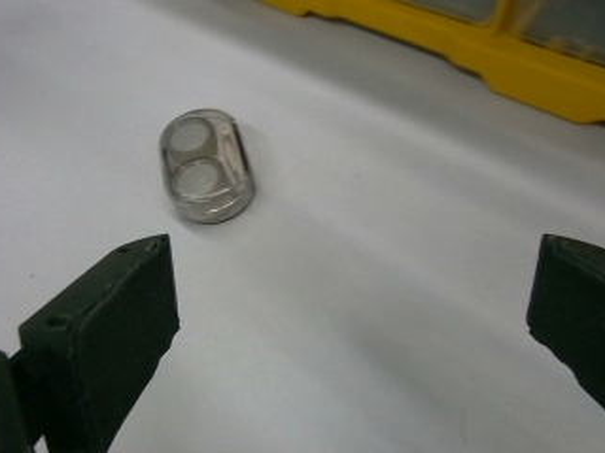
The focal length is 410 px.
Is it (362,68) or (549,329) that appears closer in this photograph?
(549,329)

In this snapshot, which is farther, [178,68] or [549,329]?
[178,68]

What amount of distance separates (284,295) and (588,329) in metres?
0.11

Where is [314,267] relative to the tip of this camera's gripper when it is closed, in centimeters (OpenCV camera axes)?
(-0.7, 1.1, 6.3)

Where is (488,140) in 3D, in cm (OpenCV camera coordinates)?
(9.3, -4.3, 20.2)

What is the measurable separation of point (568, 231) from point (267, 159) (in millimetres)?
142

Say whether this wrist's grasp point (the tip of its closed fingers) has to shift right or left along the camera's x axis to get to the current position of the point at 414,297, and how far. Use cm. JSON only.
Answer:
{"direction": "right", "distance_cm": 3.2}

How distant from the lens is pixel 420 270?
0.551 feet

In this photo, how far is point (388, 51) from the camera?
0.25 m

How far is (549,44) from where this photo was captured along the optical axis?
197 mm

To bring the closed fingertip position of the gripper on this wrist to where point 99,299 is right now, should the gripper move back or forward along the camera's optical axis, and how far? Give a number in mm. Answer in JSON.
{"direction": "back", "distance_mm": 44}

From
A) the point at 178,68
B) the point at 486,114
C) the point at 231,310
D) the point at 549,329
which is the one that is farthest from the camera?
the point at 178,68

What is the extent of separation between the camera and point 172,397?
0.15 meters

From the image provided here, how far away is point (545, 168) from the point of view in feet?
0.62

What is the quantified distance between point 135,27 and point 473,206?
0.27 metres

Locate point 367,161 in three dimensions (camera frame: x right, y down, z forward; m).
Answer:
(0.033, -0.032, 0.204)

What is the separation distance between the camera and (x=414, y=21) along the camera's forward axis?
0.755 ft

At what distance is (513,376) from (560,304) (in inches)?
2.84

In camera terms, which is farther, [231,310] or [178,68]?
[178,68]

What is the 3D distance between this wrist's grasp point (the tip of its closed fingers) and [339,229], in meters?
0.07

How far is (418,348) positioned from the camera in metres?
0.15

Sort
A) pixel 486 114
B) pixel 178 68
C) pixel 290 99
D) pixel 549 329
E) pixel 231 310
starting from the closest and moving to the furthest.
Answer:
1. pixel 549 329
2. pixel 231 310
3. pixel 486 114
4. pixel 290 99
5. pixel 178 68

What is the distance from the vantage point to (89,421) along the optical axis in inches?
2.49

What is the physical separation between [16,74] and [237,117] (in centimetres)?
17.0

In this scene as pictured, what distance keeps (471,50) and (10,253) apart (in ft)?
0.83

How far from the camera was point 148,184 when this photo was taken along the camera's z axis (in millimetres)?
212

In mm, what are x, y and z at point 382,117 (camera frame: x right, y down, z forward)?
(43, -58, 219)
